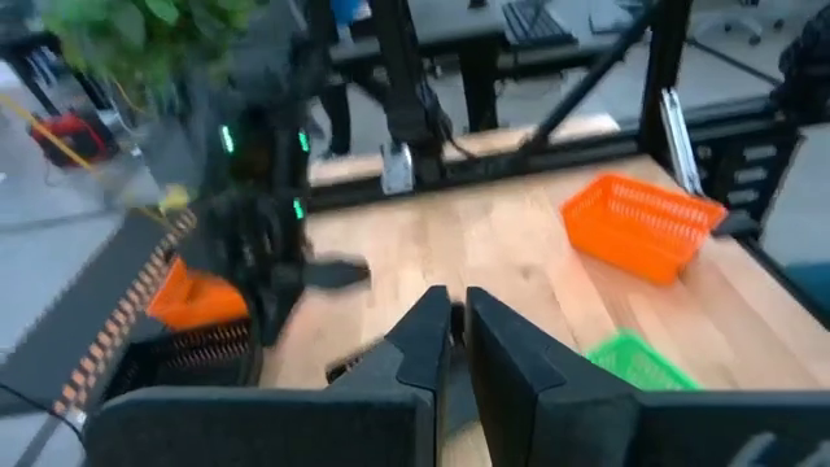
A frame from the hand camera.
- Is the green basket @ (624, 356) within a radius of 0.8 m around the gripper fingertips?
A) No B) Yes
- B) Yes
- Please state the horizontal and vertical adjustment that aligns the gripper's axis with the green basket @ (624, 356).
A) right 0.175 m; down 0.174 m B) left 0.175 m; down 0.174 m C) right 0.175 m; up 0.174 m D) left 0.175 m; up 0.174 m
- A) right 0.175 m; down 0.174 m
